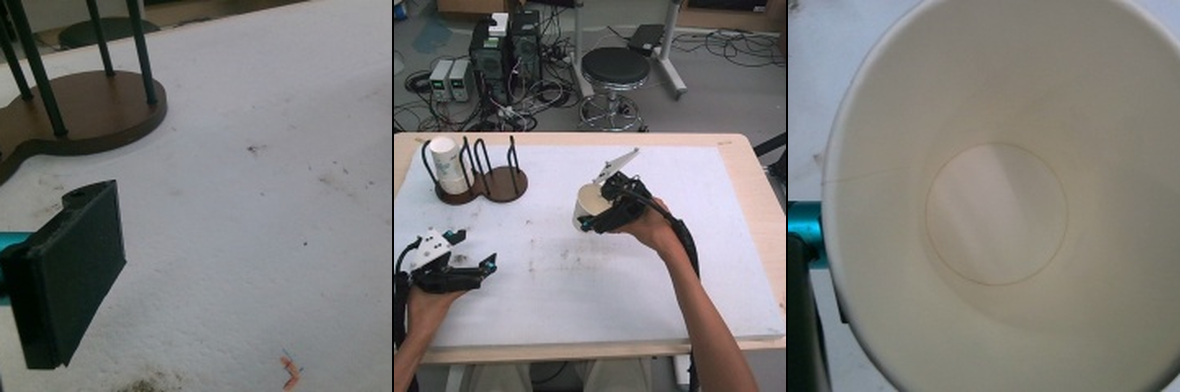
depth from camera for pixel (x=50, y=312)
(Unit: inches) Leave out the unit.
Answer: 2.7
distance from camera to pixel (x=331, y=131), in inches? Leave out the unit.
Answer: 9.2
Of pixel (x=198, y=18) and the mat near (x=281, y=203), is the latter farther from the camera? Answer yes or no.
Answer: no
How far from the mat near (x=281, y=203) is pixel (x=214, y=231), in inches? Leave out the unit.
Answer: 1.6
